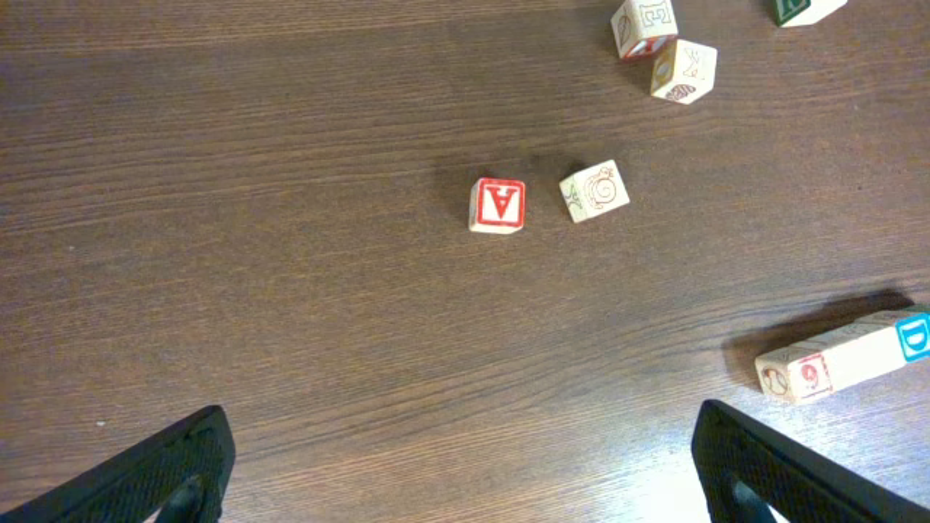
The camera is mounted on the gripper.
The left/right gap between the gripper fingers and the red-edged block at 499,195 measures 2.0 cm right.
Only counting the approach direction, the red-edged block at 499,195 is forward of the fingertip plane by 21.2 cm.
